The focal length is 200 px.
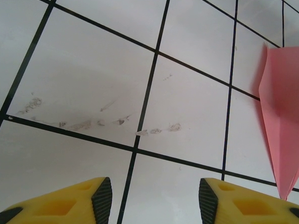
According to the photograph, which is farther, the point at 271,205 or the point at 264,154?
the point at 264,154

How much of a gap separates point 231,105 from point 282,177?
0.361 feet

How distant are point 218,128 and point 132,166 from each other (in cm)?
10.5

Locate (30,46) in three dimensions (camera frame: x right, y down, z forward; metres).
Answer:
(-0.091, -0.050, 0.152)

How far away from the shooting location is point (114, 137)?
164 mm

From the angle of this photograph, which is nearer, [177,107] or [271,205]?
[271,205]

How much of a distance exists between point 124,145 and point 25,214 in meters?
0.11

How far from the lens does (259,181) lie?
0.22 meters

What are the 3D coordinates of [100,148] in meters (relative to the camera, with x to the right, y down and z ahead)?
(-0.039, 0.029, 0.158)

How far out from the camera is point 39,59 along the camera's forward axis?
15.3 cm

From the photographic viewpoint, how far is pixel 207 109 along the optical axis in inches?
8.32

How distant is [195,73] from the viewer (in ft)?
0.71

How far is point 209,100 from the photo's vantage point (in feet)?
0.70

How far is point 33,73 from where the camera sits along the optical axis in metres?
0.15

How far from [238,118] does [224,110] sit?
0.071ft

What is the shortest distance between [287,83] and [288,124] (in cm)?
5.3

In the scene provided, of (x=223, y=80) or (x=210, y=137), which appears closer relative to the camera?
(x=210, y=137)

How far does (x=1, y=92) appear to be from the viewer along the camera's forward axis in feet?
0.46

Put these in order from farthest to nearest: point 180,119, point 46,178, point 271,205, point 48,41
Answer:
point 180,119, point 48,41, point 46,178, point 271,205

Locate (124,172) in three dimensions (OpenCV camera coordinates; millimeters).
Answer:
(-20, 49, 161)

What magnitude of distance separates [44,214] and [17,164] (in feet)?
0.29

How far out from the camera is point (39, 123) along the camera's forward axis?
14.4cm

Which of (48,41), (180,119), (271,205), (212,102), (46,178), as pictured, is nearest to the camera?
(271,205)
